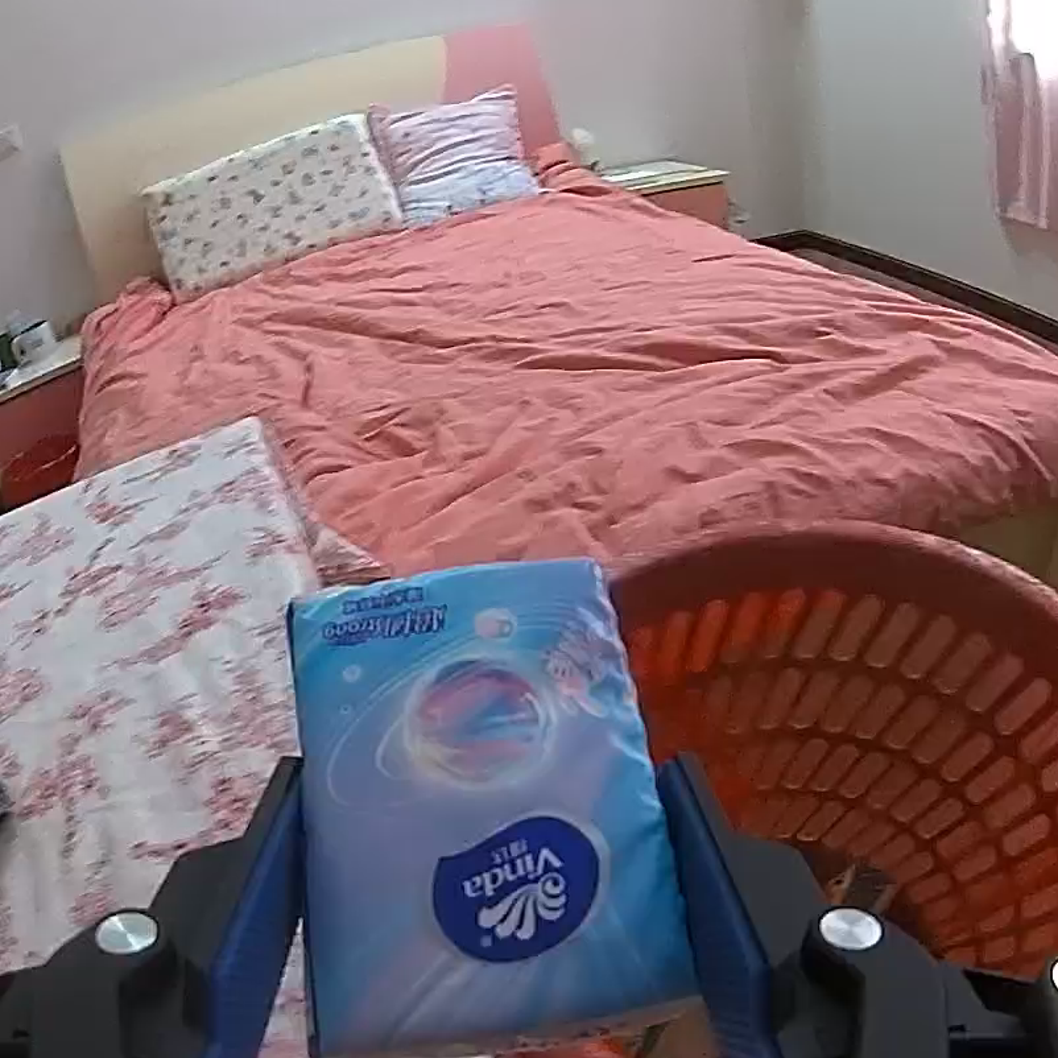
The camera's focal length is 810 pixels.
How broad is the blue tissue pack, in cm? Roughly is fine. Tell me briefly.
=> Width-wise, the blue tissue pack comes in at 5 centimetres.
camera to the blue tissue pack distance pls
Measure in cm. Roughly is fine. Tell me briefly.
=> The camera sees the blue tissue pack at a depth of 10 centimetres.
